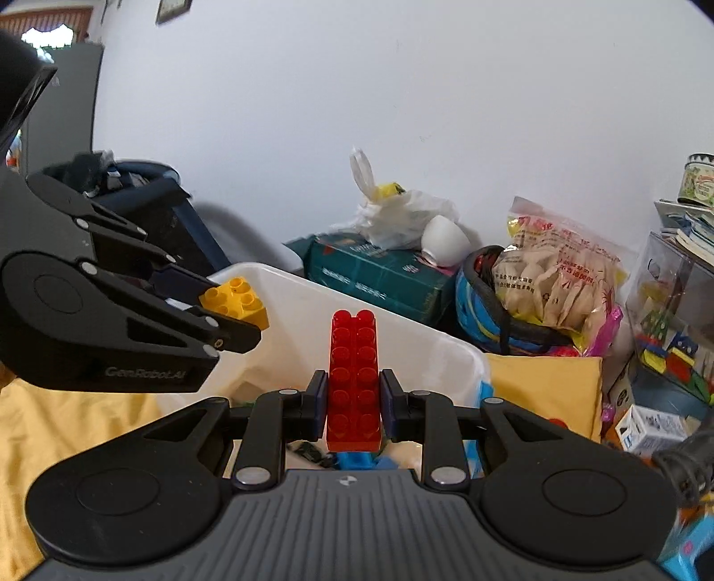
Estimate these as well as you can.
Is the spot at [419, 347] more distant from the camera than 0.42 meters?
no
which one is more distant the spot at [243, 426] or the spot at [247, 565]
the spot at [243, 426]
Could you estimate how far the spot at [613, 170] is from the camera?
about 0.420 meters
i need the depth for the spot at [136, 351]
about 0.080 meters
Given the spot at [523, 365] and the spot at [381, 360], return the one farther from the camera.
the spot at [523, 365]
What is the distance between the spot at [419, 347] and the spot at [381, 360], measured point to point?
about 0.040 meters
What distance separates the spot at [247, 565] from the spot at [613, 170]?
about 0.663 meters
